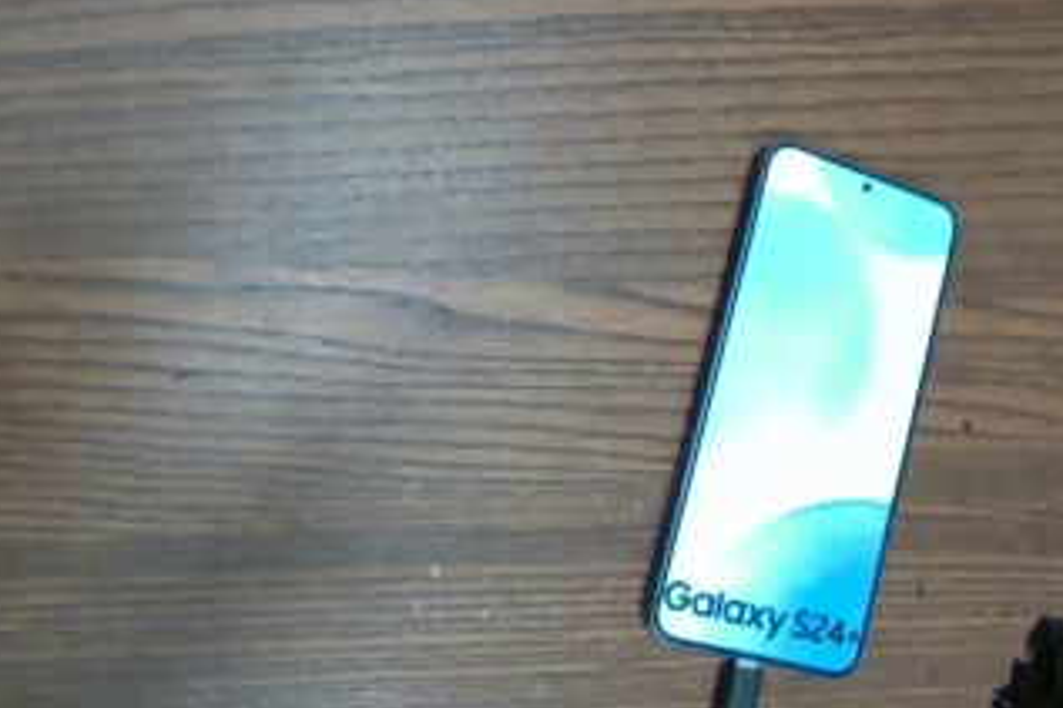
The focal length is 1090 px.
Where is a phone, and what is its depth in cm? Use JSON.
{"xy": [766, 575], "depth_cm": 33.2}
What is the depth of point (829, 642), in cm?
33.7
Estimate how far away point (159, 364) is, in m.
0.289
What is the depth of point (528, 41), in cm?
32.4
